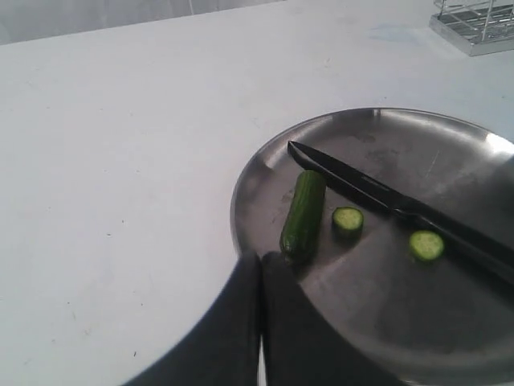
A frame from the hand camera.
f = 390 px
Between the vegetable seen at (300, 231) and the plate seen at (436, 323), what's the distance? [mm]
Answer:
about 97 mm
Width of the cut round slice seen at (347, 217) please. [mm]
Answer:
about 22 mm
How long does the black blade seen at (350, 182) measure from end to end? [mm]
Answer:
about 105 mm
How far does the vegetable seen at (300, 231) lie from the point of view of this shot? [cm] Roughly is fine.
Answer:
about 27 cm
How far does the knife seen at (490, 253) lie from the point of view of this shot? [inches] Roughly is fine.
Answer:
about 10 in
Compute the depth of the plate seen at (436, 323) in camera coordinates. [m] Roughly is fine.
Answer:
about 0.23 m
